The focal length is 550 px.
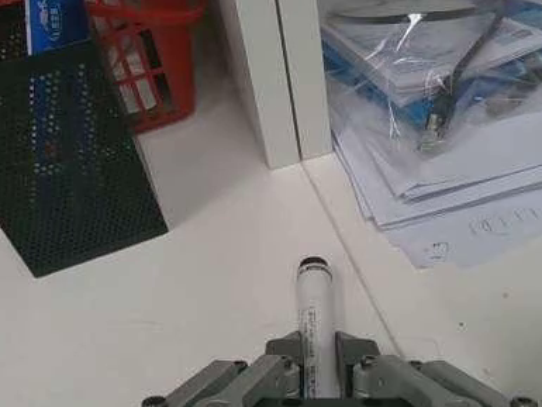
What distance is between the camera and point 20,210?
25.9 centimetres

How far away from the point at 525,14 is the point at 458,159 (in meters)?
0.133

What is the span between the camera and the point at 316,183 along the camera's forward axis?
304 mm

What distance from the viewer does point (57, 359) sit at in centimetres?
24.2

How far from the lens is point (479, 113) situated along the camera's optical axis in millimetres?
301

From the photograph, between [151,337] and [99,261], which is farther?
[99,261]

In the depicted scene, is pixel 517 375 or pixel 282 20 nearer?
pixel 517 375

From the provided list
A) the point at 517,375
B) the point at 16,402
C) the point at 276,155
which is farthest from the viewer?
the point at 276,155

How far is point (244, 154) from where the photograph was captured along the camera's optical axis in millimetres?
336

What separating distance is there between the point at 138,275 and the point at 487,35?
0.794 ft

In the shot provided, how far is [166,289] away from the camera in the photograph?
26.3 centimetres

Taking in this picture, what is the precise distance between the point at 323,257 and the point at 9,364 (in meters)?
0.149

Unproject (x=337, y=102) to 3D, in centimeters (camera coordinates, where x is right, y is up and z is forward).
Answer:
(4.0, 6.2, 33.8)

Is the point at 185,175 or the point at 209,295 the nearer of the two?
the point at 209,295

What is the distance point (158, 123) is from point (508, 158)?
0.217 meters

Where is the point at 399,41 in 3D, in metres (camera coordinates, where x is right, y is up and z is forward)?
(0.075, 0.094, 0.322)

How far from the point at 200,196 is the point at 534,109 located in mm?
192

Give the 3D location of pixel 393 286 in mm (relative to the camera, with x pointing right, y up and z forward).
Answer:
(54, -37, 242)

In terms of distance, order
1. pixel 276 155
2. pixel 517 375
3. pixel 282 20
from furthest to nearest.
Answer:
pixel 276 155
pixel 282 20
pixel 517 375

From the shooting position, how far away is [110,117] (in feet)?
0.805

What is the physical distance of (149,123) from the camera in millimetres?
365

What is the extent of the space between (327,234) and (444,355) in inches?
3.36

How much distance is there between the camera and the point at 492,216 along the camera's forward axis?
0.262m
